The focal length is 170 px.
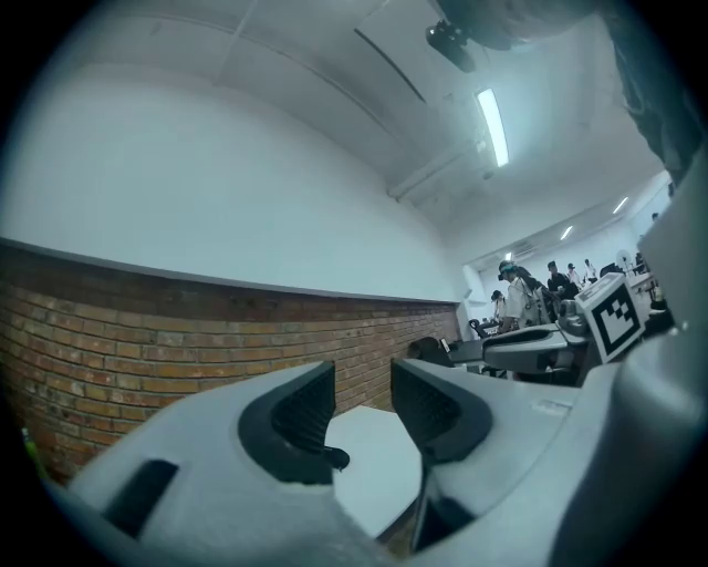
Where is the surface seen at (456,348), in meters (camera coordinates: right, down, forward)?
(1.295, 0.898, 1.960)

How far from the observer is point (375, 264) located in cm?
123.7

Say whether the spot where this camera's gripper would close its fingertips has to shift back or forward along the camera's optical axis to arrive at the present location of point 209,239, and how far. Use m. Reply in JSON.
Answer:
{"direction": "forward", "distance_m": 0.409}

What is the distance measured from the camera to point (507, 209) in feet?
7.665

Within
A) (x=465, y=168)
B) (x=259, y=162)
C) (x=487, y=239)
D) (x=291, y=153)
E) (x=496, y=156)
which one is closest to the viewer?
(x=259, y=162)

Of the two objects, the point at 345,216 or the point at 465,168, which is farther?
the point at 465,168

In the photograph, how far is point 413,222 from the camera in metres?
2.225

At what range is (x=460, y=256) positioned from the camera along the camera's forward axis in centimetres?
293.4

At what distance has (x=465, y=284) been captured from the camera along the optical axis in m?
2.807

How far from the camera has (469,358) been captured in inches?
54.29

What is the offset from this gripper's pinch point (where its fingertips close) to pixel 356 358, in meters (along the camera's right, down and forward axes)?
(-0.022, 0.438, 0.897)

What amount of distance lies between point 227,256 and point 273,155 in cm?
78.3

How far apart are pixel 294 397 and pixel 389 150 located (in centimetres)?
234.5

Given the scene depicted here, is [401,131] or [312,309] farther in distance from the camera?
[401,131]

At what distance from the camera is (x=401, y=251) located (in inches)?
63.52

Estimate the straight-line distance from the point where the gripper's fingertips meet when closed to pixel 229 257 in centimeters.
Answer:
70.5

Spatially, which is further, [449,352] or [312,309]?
[449,352]

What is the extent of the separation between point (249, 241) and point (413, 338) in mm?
1521

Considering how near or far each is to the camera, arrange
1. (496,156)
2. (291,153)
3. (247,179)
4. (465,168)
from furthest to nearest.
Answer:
(465,168) → (496,156) → (291,153) → (247,179)

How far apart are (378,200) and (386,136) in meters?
0.799

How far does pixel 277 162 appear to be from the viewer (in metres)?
0.872

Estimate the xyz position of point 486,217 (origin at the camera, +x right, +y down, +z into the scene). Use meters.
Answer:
(2.414, -1.205, 2.620)

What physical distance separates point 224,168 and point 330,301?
3.121ft

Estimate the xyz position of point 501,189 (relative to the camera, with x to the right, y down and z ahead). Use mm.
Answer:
(2738, -1751, 2393)

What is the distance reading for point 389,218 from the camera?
170.8cm

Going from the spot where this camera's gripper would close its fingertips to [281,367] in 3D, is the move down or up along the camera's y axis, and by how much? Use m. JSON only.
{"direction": "down", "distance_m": 0.350}

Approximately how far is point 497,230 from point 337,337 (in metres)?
3.294
